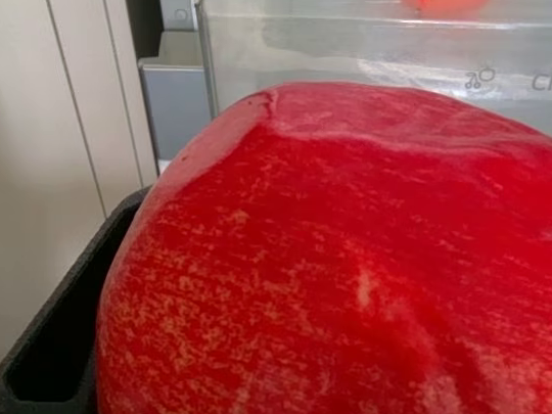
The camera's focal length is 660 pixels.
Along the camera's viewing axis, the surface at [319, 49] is 354 mm out.
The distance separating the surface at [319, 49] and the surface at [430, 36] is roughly 59 mm.
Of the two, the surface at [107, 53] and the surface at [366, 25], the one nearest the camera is the surface at [366, 25].
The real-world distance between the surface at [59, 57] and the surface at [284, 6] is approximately 379 mm.
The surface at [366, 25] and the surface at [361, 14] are 6 mm apart.
